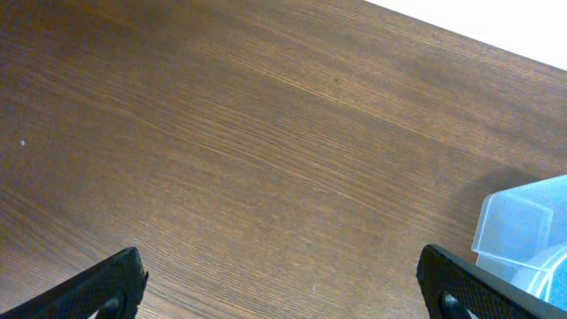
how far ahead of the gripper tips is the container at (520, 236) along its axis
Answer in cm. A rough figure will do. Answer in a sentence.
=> The container lies ahead of the gripper tips, along the gripper axis, by 17 centimetres.
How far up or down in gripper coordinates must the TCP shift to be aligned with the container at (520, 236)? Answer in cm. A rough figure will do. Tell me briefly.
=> The gripper should go 14 centimetres down.
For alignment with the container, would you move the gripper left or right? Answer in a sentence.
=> To center on the container, the arm must translate right.
